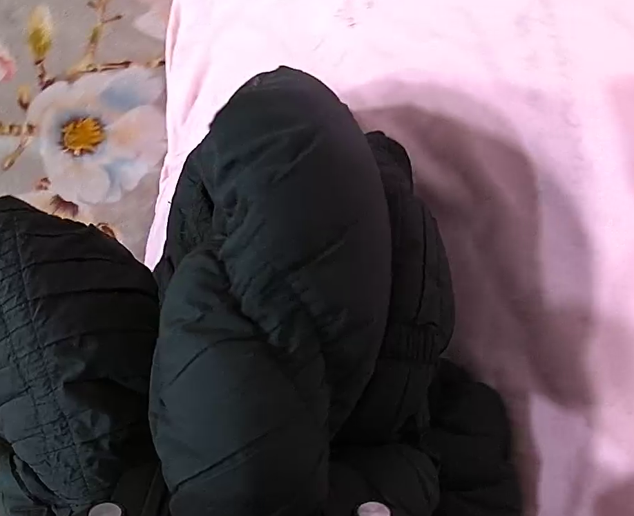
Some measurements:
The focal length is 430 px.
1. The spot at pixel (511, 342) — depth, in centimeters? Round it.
~15 centimeters
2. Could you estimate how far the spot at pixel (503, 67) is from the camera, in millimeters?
~152 millimeters
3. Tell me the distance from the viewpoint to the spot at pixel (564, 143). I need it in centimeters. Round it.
~13 centimeters
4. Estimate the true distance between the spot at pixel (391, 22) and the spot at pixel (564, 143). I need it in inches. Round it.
~5 inches
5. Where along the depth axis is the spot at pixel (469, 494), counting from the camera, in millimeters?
~120 millimeters
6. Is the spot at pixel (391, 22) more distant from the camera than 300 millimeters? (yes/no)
no
